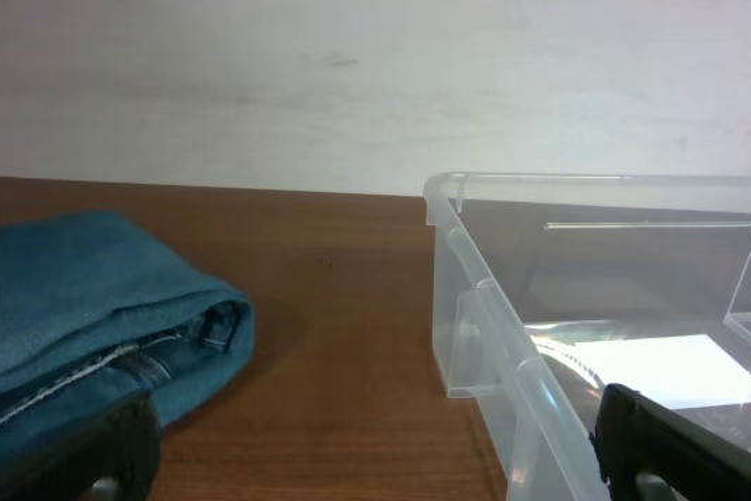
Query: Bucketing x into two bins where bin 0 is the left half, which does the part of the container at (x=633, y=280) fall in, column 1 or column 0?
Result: Column 1
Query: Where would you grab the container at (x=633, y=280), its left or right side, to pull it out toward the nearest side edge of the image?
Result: Right
